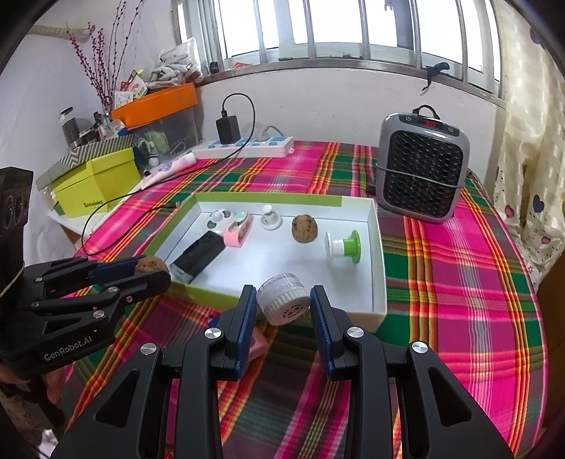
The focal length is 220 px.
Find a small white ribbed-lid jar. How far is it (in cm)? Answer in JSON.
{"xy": [284, 304], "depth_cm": 10.3}
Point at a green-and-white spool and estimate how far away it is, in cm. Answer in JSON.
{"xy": [344, 245], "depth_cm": 19.9}
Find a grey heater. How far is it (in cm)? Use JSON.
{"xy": [422, 173], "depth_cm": 20.6}
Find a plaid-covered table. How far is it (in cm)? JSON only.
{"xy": [459, 268], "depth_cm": 18.4}
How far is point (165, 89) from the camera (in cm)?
41.5
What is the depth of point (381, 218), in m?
0.261
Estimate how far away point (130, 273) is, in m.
0.148
